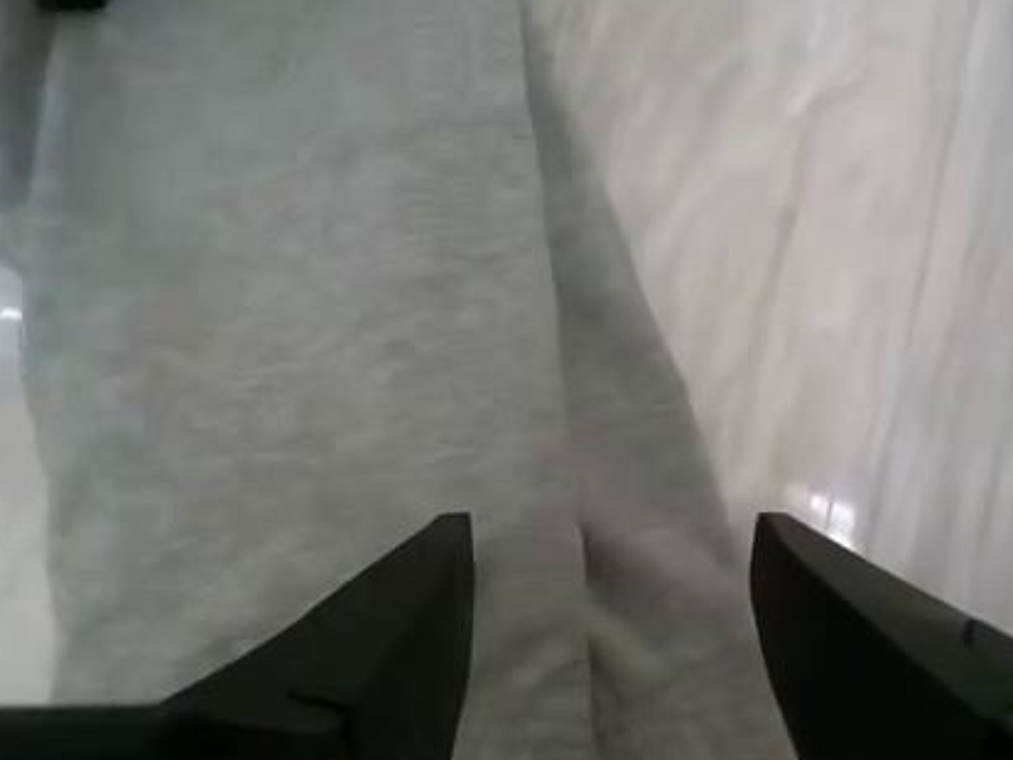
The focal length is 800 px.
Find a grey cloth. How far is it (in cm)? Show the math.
Location: (344, 349)
Endpoints: (52, 547), (646, 308)
Size in pixels = √((646 − 52)² + (547 − 308)²) = 640 px
True size ≈ 11.7 cm
Depth = focal length × true size ÷ size in pixels = 800 × 11.7 ÷ 640 = 14.6 cm
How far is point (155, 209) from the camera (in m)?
0.156
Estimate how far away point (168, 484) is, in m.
0.142
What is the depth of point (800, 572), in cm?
8.7
